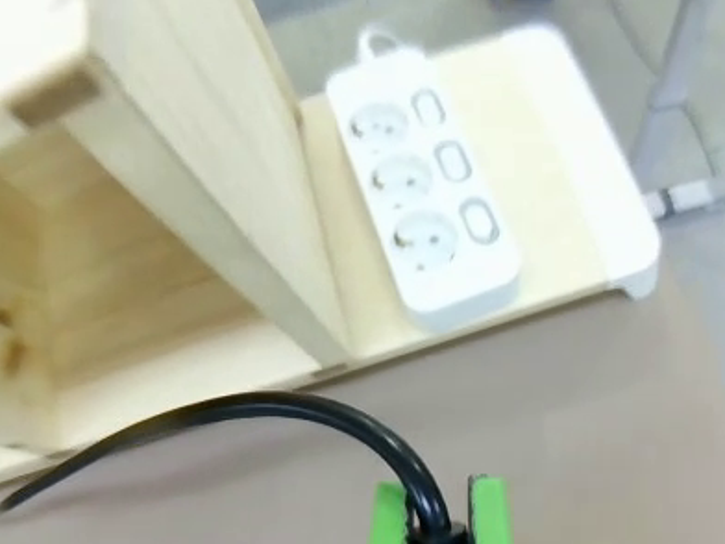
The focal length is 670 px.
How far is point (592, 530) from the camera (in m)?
0.403
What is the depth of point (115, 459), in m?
0.446
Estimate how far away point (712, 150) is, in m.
1.425
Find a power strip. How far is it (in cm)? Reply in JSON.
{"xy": [422, 202], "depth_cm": 37.9}
